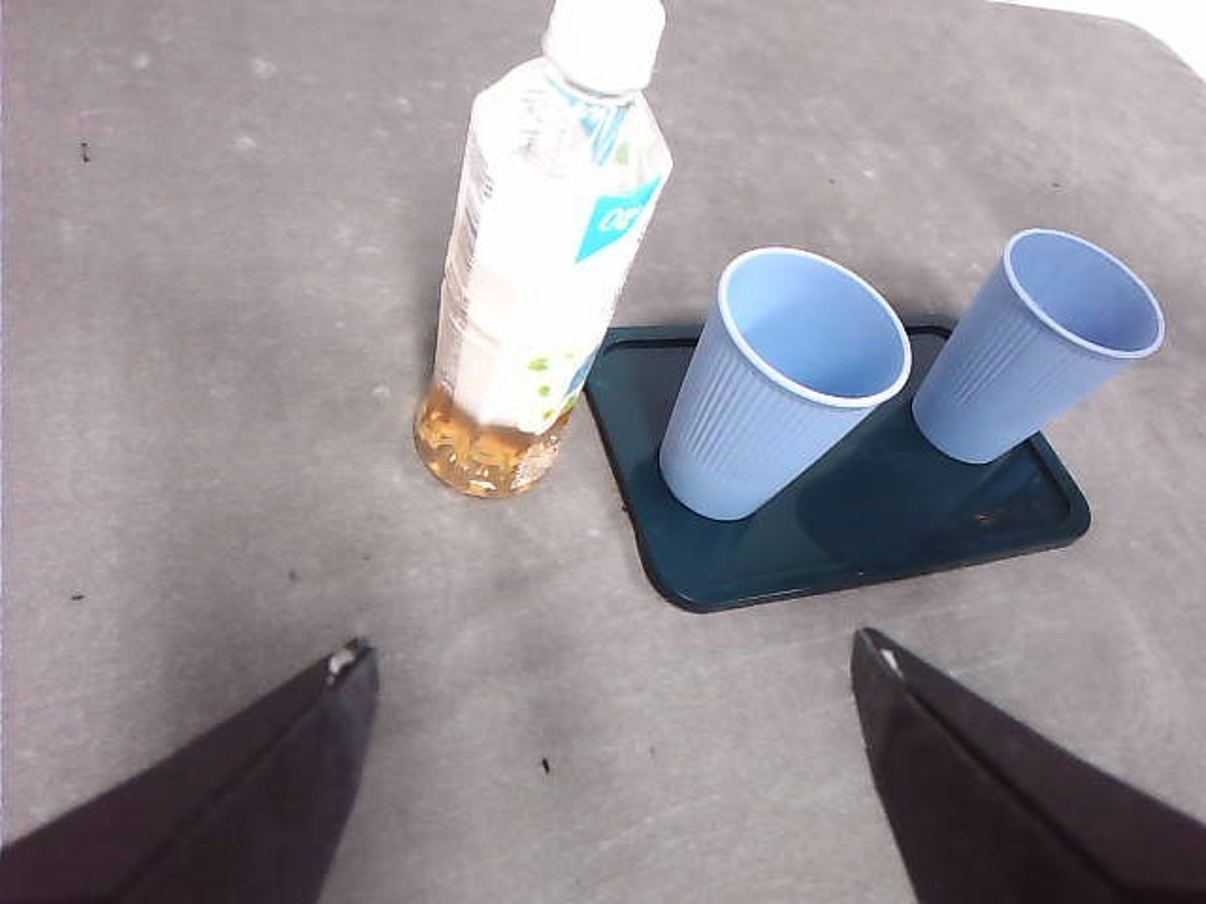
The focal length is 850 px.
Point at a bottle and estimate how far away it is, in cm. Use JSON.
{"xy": [568, 159], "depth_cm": 24.8}
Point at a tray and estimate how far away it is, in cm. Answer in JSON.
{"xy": [886, 509], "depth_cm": 43.7}
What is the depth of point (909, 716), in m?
0.100
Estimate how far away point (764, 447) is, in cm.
34.5
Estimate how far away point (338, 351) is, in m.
0.401
